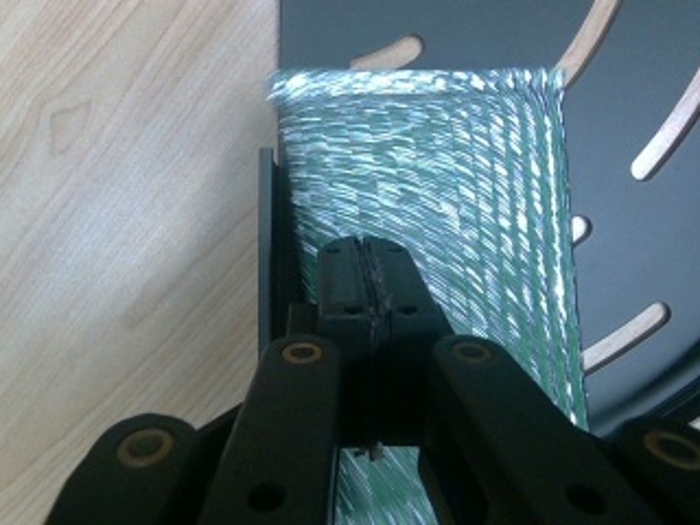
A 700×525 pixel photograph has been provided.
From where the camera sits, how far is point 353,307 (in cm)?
8.4

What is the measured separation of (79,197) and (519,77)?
0.487 ft

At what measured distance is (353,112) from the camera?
0.140 metres

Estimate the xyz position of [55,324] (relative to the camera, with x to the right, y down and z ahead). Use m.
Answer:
(-0.103, 0.022, 0.158)

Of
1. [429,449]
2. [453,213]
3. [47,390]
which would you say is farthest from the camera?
[47,390]

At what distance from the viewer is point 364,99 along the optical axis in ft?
0.460

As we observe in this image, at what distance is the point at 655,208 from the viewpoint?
0.165 meters

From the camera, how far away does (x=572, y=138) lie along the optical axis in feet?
0.530

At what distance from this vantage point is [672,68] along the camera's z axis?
0.162 meters

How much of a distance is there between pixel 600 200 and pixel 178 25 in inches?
5.96

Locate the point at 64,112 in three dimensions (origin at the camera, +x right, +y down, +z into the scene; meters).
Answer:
(-0.096, -0.050, 0.152)

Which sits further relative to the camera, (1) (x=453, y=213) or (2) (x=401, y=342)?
(1) (x=453, y=213)

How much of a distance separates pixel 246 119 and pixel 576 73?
4.30 inches

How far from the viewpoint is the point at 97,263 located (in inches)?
6.18

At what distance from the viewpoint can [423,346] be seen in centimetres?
8.3

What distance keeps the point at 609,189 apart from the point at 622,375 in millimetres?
64

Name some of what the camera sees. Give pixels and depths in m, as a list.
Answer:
- tray (659, 75): 0.162 m
- pouch (442, 197): 0.140 m
